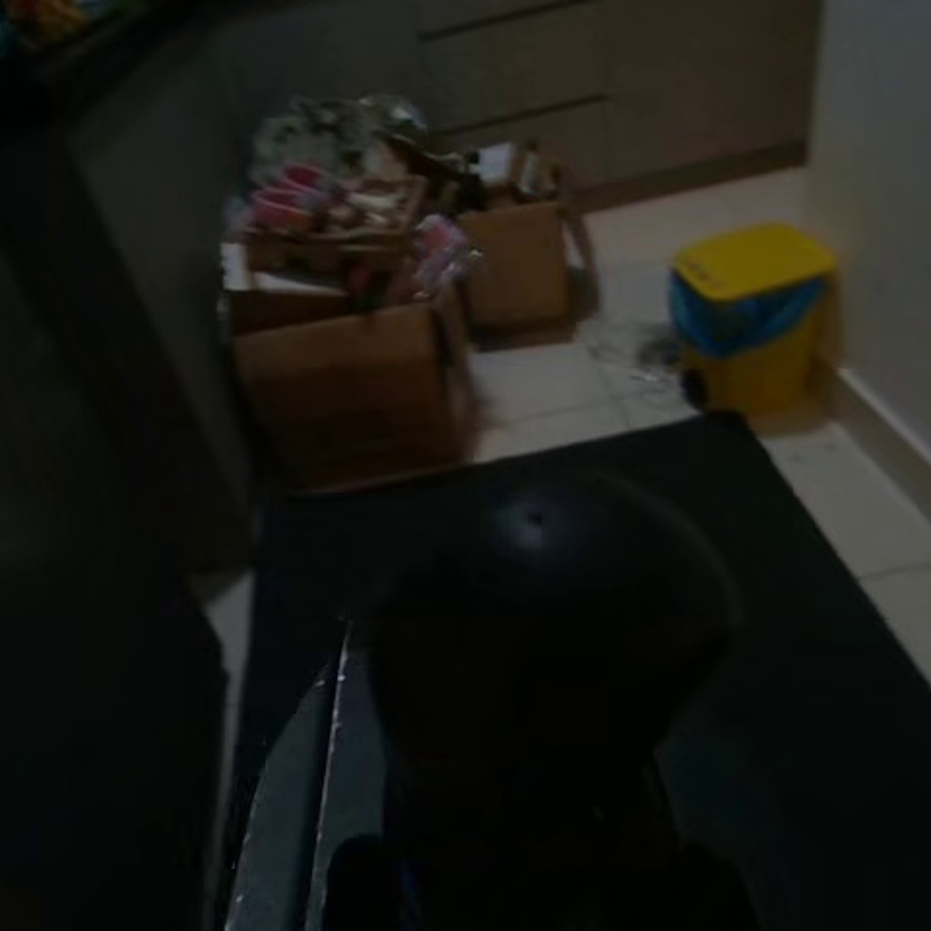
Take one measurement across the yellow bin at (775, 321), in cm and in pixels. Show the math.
Real size ~ 25.0 cm
Opposite edges: (672, 321), (838, 321)
Size in pixels = 838 - 672 = 166 px
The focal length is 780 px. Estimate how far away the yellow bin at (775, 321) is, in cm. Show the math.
Depth = focal length * real size / size in pixels = 780 * 25.0 / 166 = 117.5 cm
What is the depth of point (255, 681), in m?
1.081
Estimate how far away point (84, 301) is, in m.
0.968
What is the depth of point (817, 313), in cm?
120.3
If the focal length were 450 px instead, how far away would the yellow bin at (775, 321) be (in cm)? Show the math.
Depth = focal length * real size / size in pixels = 450 * 25.0 / 166 = 67.8 cm
